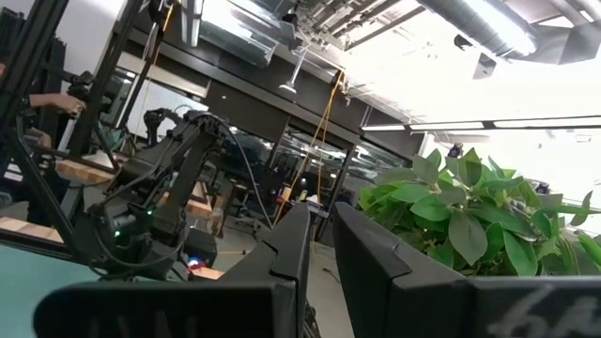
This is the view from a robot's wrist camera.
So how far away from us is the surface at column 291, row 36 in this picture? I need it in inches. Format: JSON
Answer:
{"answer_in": 155.5}
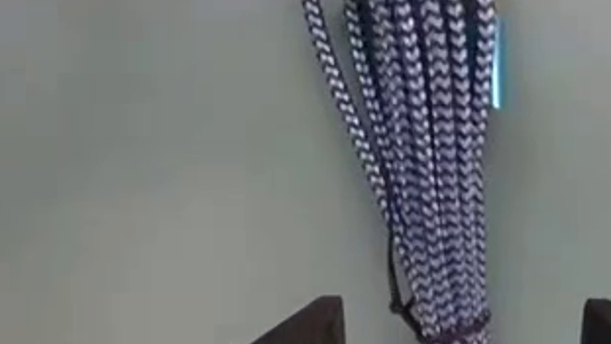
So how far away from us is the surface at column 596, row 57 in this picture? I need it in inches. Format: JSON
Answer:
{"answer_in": 4.3}
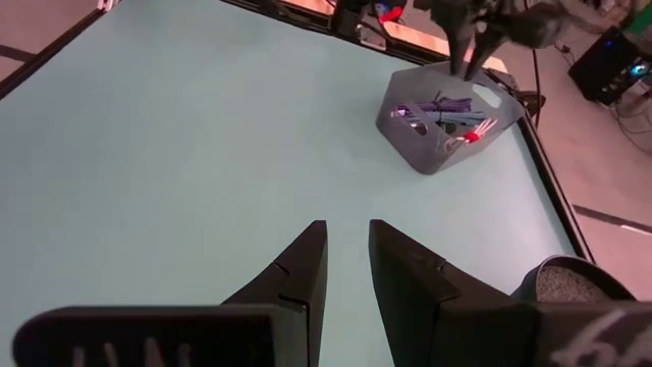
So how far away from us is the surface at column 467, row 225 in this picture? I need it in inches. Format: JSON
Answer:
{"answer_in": 16.8}
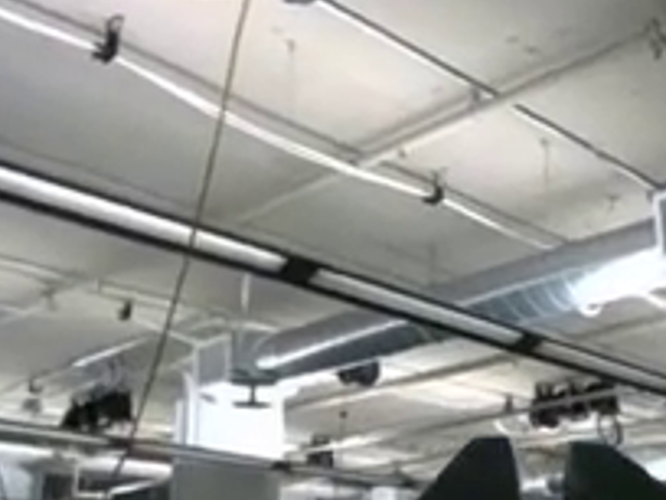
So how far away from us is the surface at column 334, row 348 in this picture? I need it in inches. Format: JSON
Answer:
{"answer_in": 194.8}
